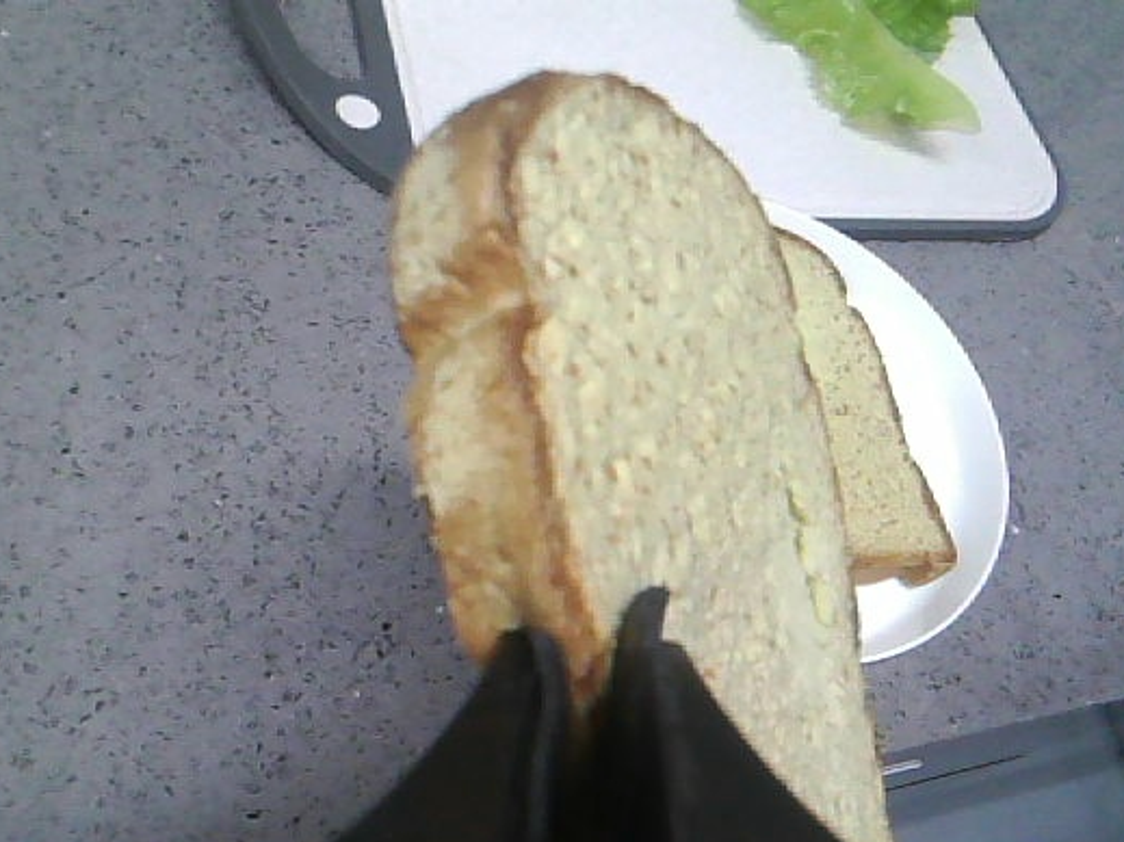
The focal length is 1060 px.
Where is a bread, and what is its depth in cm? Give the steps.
Position in the image: (899, 540)
Endpoints: (842, 281), (908, 581)
Size in pixels = √((908 - 842)² + (581 - 281)²) = 307 px
Real size ≈ 10.7 cm
Distance from the camera = focal length × real size / size in pixels = 1060 × 10.7 / 307 = 36.9 cm
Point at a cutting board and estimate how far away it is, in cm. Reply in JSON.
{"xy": [973, 185], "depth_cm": 47.4}
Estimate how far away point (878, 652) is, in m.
0.332
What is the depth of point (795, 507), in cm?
16.5
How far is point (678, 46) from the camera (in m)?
0.457
